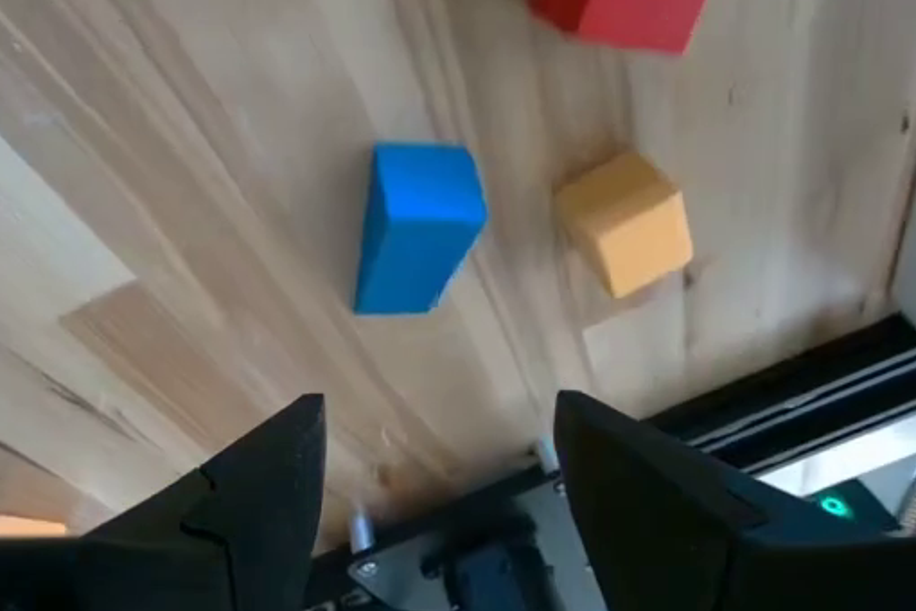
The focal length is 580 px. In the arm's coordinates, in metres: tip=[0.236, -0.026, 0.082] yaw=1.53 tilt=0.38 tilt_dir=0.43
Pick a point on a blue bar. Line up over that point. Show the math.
Blue bar: at (417, 225)
Spot straight below the gripper: (381, 218)
Error right in the image ≈ 0.010 m
Error up in the image ≈ -0.002 m
Image right, in the arm's axes = (cos(yaw), sin(yaw)) = (cos(1.53), sin(1.53)) = (0.041, 0.999)
Image up, in the arm's axes = (-sin(yaw), cos(yaw)) = (-0.999, 0.041)
Move = error right × image right + error up × image up = 0.010 × (0.041, 0.999) + (-0.002) × (-0.999, 0.041) = (0.002, 0.010) m
Goal = tip + move = (0.236, -0.026) + (0.002, 0.010) = (0.238, -0.016) m
Length of the move = √(0.002² + 0.010²) = 0.010 m
Lined up already (within 0.02 m)? 0.010 < 0.02, so yes
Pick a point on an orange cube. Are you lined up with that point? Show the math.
Orange cube: at (624, 225)
Spot straight below the gripper: (381, 218)
Error right in the image ≈ 0.073 m
Error up in the image ≈ -0.007 m
Image right, in the arm's axes = (cos(yaw), sin(yaw)) = (cos(1.53), sin(1.53)) = (0.041, 0.999)
Image up, in the arm's axes = (-sin(yaw), cos(yaw)) = (-0.999, 0.041)
Move = error right × image right + error up × image up = 0.073 × (0.041, 0.999) + (-0.007) × (-0.999, 0.041) = (0.010, 0.073) m
Goal = tip + move = (0.236, -0.026) + (0.010, 0.073) = (0.246, 0.047) m
Length of the move = √(0.010² + 0.073²) = 0.074 m
Lined up (within 0.02 m)? 0.074 ≥ 0.02, so no
